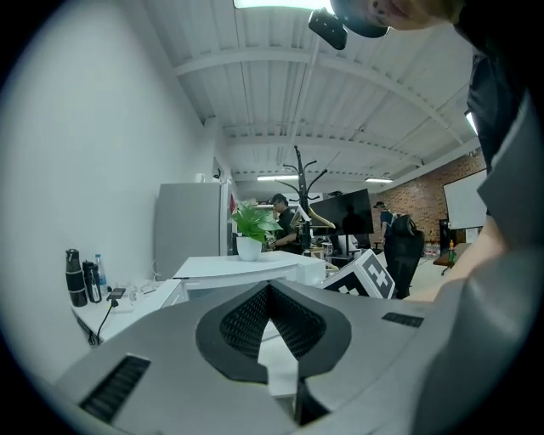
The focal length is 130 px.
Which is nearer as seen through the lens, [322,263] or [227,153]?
[322,263]

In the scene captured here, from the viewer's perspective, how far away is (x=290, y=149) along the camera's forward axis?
7.638ft

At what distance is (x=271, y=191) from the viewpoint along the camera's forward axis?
3.970 meters

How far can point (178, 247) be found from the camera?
0.754m

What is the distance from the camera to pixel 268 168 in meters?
3.610

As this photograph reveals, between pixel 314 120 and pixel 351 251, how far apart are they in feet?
8.244

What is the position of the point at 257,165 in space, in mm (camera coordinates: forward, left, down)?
(3396, 360, -1437)

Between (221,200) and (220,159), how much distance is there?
4.360ft

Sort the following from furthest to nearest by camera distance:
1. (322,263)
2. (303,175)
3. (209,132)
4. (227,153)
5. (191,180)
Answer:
(227,153) > (209,132) > (191,180) > (303,175) > (322,263)

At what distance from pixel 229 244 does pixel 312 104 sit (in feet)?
7.259

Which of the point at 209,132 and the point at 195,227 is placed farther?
the point at 209,132

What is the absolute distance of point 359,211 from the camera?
1866mm

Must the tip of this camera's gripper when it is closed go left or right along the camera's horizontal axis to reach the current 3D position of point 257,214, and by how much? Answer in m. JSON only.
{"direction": "left", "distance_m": 0.054}

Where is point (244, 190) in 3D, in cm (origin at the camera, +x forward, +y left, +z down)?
(392.0, 83.2, -82.5)

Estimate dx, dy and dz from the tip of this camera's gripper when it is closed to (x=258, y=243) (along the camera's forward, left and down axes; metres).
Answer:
(0.323, 0.050, 0.037)

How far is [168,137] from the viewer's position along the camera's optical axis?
0.909m

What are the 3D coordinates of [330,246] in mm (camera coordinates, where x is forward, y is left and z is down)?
(2906, -1433, 723)

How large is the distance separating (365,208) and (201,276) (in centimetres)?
225.3

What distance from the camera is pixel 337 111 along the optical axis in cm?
160.6

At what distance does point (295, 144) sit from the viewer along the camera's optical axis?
2237 millimetres

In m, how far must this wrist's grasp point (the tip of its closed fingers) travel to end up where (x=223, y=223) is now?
0.802

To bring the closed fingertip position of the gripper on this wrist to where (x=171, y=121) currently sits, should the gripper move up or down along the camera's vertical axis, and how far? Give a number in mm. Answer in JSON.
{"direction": "up", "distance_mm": 989}

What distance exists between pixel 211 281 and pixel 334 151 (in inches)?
133.94

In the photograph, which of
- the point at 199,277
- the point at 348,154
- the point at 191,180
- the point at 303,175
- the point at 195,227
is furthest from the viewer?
the point at 348,154

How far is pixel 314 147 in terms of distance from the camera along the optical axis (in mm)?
2374

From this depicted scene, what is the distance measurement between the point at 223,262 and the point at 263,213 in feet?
0.708
